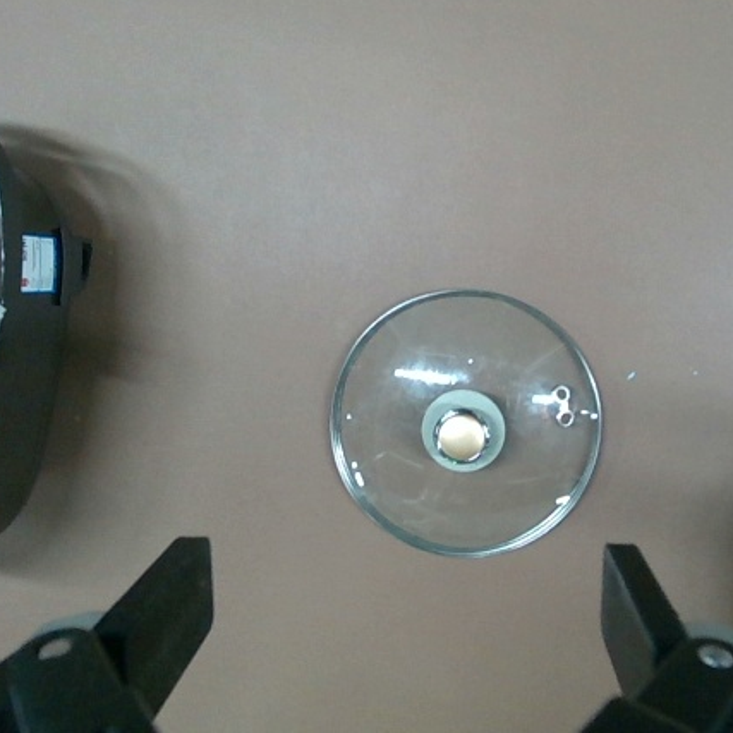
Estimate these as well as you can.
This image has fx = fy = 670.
<question>What is the projected distance from the fingertips to the lid seen at (466, 416) along the approach direction?
A: 25.5 in B: 8.4 in C: 14.7 in D: 4.8 in</question>
<answer>C</answer>
<question>Must the end effector translate rightward to align with the lid seen at (466, 416)?
A: Yes B: No</question>
<answer>A</answer>
